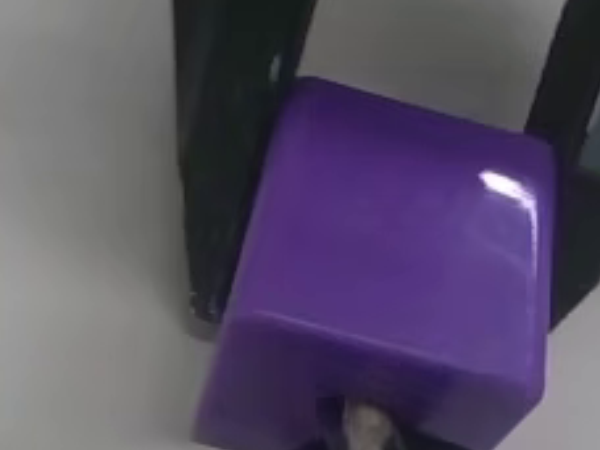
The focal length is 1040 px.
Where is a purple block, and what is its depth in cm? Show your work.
Pixel: (393, 264)
Endpoints: (240, 255), (545, 337)
Apparent span = √((545 − 240)² + (337 − 255)²) = 316 px
True span ≈ 2.8 cm
Distance from the camera = focal length × true span ÷ apparent span = 1040 × 2.8 ÷ 316 = 9.2 cm
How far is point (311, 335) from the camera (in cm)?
9.0
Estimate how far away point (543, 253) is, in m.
0.097
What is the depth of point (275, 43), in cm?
10.1
